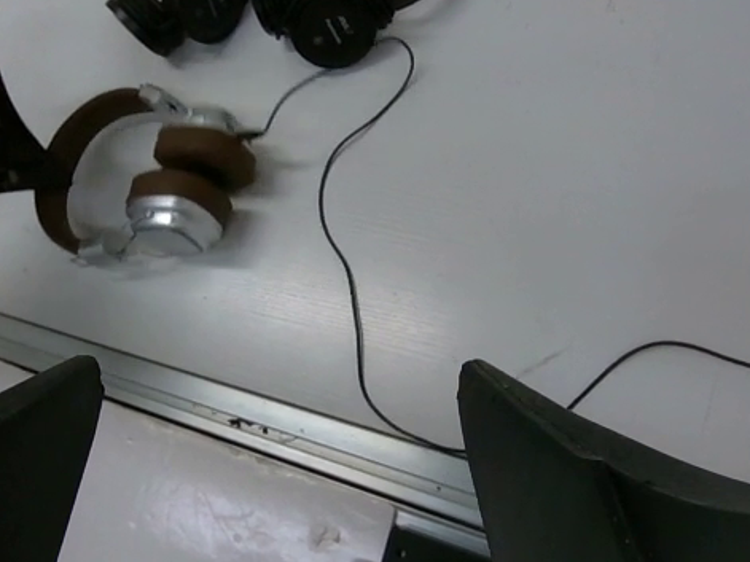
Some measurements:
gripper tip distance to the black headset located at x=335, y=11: 15.5 in
